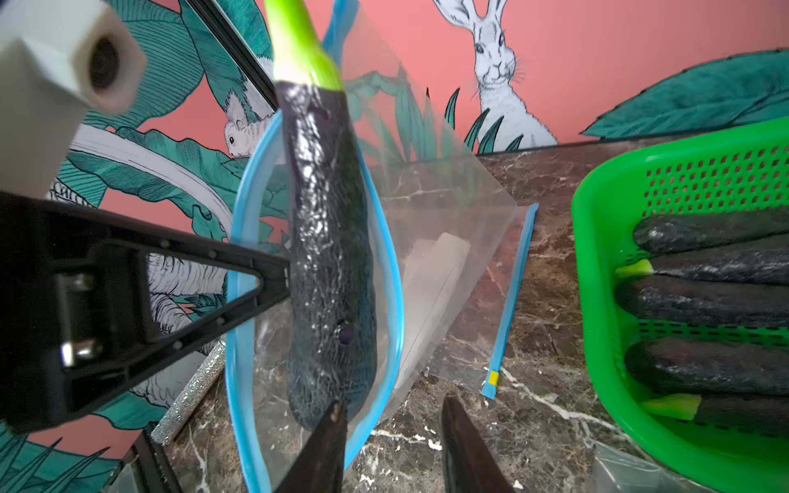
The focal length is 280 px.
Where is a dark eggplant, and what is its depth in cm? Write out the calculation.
Pixel: (656, 296)
Endpoints: (700, 324), (704, 281)
Apparent span = √((704 − 700)² + (324 − 281)²) = 43 px
True span ≈ 3.5 cm
Distance from the camera = focal length × true span / apparent span = 280 × 3.5 / 43 = 22.8 cm
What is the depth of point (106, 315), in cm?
9.1
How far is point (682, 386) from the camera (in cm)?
22.0
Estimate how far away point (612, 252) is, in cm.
30.8
